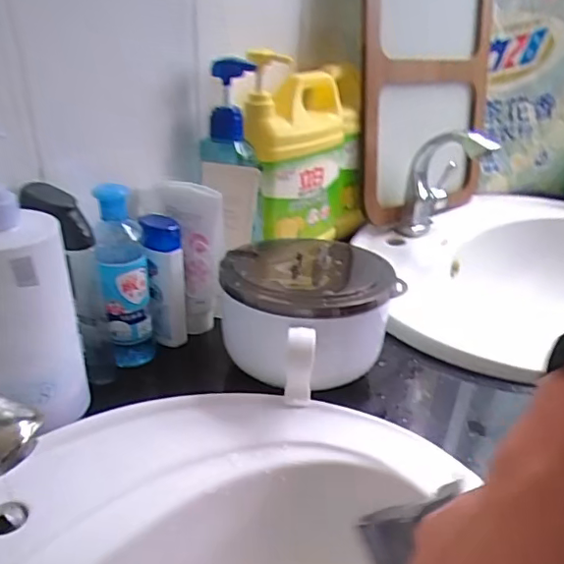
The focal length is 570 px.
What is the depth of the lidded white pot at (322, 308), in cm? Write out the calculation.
Opposite edges: (220, 288), (406, 288)
True size ≈ 16.9 cm
Size in pixels = 406 - 220 = 186 px
Distance = focal length × true size / size in pixels = 570 × 16.9 / 186 = 51.8 cm
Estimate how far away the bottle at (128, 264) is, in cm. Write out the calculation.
Opposite edges: (112, 184), (135, 368)
True size ≈ 16.8 cm
Size in pixels = √((135 - 112)² + (368 - 184)²) = 185 px
Distance = focal length × true size / size in pixels = 570 × 16.8 / 185 = 51.8 cm
